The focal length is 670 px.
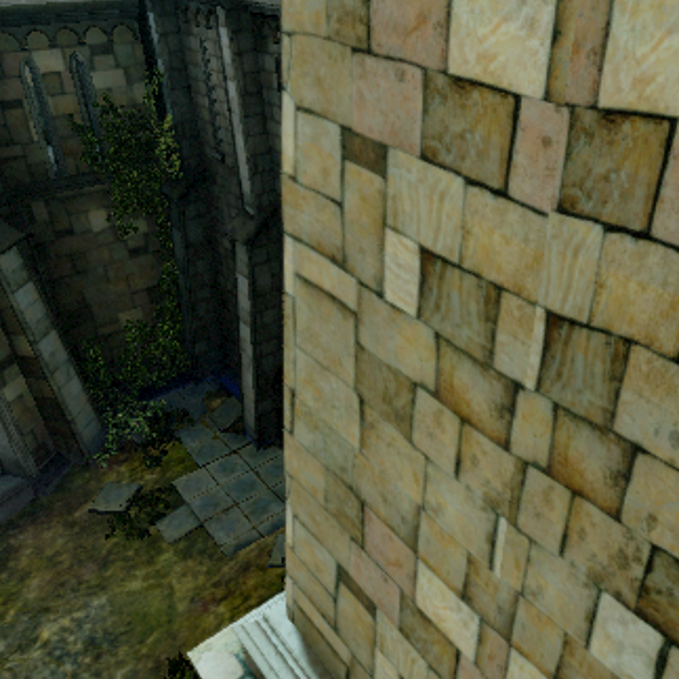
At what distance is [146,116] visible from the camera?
1637 cm

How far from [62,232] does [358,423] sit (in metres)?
14.3

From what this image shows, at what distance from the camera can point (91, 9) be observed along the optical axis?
47.8 ft

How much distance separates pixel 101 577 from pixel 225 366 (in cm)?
655

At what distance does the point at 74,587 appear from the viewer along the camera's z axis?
1388 centimetres

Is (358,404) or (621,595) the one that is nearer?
(621,595)

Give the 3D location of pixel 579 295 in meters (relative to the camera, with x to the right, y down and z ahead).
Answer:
(0.85, -0.16, 2.26)

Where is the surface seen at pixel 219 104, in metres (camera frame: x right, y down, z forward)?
(-2.44, -5.02, 14.62)

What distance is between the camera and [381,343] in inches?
135

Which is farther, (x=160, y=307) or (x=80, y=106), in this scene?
(x=160, y=307)

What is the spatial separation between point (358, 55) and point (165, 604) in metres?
12.3

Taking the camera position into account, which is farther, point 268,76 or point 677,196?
point 268,76

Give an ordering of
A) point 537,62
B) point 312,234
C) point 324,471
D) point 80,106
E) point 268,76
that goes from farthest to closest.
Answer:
1. point 80,106
2. point 268,76
3. point 324,471
4. point 312,234
5. point 537,62

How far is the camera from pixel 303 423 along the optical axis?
448 cm

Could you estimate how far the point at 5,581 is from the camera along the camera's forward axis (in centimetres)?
1422

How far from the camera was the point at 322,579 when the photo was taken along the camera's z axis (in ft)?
16.3

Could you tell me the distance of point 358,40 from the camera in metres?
2.89

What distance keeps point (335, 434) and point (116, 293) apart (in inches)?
569

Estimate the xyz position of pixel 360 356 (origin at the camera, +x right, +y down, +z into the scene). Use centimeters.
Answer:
(14, 9, 363)

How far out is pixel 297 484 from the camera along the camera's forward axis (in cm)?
485

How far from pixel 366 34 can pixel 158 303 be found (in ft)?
52.5

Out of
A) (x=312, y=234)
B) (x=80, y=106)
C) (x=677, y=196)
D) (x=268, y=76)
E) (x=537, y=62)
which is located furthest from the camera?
(x=80, y=106)

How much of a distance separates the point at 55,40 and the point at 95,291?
5586mm
